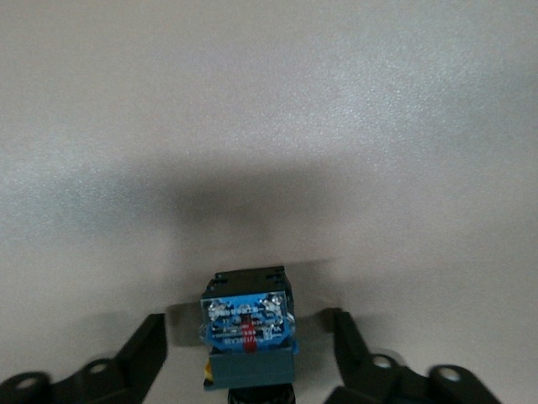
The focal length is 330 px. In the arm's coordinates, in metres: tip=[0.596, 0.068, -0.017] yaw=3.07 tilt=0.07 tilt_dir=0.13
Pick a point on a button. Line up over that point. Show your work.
Button: pixel (248, 332)
Where the gripper would land: (249, 321)
Gap right in the picture: about 0.004 m
Gap up in the picture: about 0.014 m (measured parallel to the ground, though from here the point appears below the landing spot)
Picture right, in the arm's axes = (cos(yaw), sin(yaw)) = (cos(3.07), sin(3.07)) = (-0.997, 0.072)
Picture up, in the arm's axes = (-sin(yaw), cos(yaw)) = (-0.072, -0.997)
Move = gap right * picture right + gap up * picture up = 0.004 * (-0.997, 0.072) + 0.014 * (-0.072, -0.997) = (-0.005, -0.014) m
Goal = tip + move = (0.596, 0.068) + (-0.005, -0.014) = (0.591, 0.054) m
Length of the move = sqrt((-0.005)^2 + (-0.014)^2) = 0.015 m
Lined up before moving (within 0.02 m)? 0.015 < 0.02, so yes
